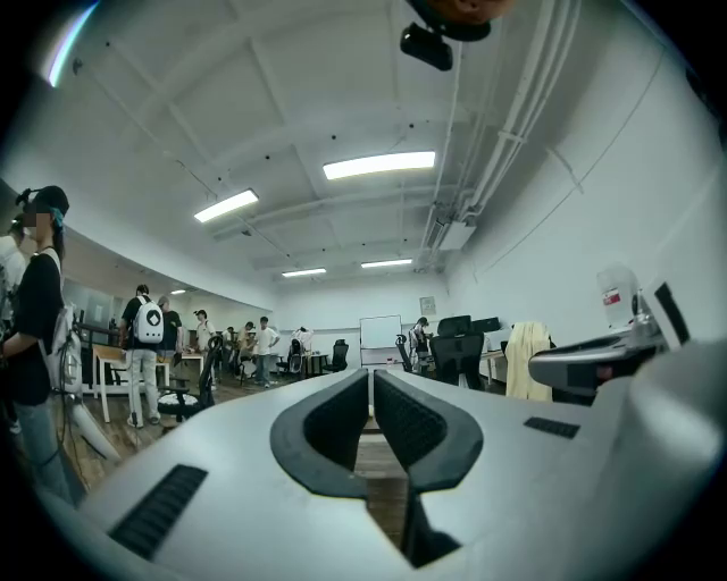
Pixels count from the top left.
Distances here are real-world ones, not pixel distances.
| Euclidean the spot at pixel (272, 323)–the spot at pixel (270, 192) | 3.92 metres |
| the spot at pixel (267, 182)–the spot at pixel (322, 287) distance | 3.36 metres |
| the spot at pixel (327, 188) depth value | 2.56 metres |
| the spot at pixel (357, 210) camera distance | 2.76 metres |
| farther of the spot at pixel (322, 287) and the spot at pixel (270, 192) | the spot at pixel (322, 287) |
